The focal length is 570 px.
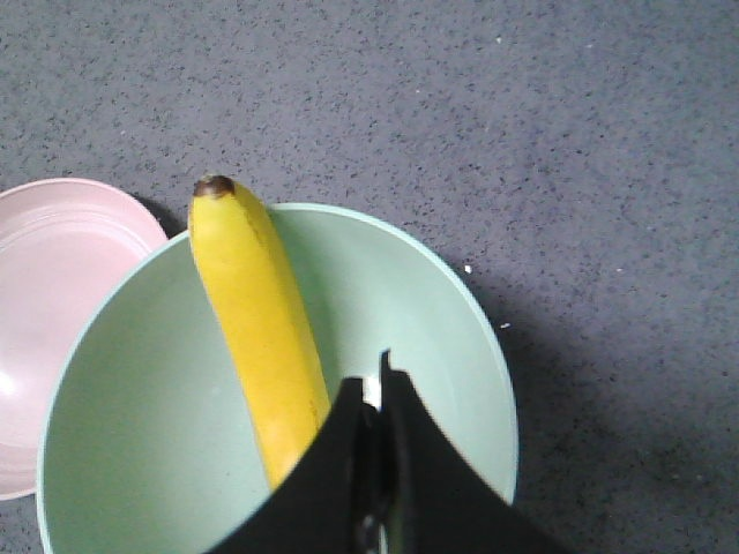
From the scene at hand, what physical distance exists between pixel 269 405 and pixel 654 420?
0.20m

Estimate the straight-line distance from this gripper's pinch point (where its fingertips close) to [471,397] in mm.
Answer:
155

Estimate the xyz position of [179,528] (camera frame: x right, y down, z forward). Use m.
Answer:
(-0.090, 0.128, 0.277)

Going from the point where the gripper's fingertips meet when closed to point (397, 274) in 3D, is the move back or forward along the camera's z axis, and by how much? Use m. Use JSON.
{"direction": "forward", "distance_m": 0.157}

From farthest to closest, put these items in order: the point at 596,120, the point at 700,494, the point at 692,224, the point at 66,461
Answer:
the point at 596,120
the point at 692,224
the point at 700,494
the point at 66,461

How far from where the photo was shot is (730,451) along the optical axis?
0.29m

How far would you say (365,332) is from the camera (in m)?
0.32

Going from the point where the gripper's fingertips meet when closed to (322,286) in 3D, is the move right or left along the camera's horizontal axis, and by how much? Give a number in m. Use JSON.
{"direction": "left", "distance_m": 0.026}

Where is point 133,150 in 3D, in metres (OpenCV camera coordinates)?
(-0.168, -0.082, 0.413)

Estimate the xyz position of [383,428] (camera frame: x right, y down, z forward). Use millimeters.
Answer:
(3, 28, 96)

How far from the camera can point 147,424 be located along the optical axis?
11.43 inches

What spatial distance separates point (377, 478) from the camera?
0.323ft

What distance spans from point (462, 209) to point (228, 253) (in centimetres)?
17.0

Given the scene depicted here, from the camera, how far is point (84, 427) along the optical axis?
10.23 inches

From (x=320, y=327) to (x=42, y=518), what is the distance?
152 millimetres

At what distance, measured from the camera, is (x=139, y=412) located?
28.7 centimetres

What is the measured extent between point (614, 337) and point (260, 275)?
0.651 feet

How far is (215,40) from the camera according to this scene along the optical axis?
0.44 m

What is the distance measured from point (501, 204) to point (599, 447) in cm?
14.8

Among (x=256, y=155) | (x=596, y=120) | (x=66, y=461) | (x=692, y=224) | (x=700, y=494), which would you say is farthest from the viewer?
(x=256, y=155)

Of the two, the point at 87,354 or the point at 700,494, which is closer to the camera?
the point at 87,354

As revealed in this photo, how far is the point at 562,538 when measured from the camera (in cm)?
28.4

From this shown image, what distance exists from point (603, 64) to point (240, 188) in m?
0.27

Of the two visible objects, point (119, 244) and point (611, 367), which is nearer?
point (611, 367)

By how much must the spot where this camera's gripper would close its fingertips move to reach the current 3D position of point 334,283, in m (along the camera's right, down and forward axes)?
(-0.020, -0.021, 0.185)

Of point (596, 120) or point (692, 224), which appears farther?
point (596, 120)

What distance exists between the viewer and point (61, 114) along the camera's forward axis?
1.428 ft
